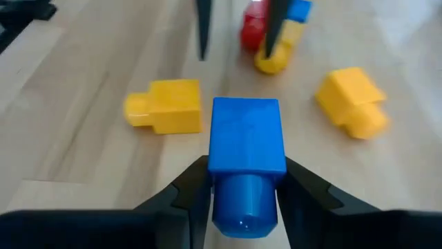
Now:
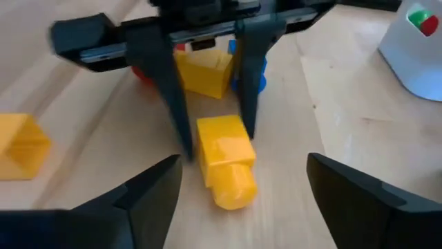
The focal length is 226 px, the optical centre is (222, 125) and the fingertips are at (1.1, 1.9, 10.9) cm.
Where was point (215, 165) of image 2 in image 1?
[358, 105]
